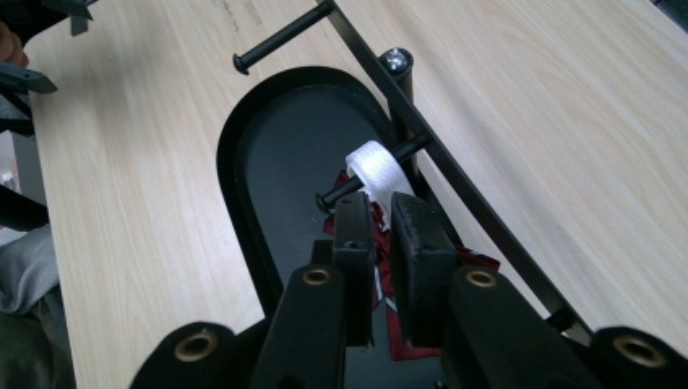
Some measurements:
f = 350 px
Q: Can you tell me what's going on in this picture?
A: A black gripper reaches toward a white band with dark red fabric hanging on a black rack that has a rounded tray, all on a wooden-looking table.
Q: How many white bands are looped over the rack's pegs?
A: There is one white band on a peg.
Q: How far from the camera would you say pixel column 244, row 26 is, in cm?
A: 38.8 cm
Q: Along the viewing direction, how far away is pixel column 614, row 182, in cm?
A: 26.9 cm
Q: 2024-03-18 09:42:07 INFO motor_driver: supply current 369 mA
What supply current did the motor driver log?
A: 369 mA
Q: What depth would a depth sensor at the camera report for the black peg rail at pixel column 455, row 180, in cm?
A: 9.6 cm
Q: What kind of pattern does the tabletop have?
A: It has a pale wood-grain pattern.
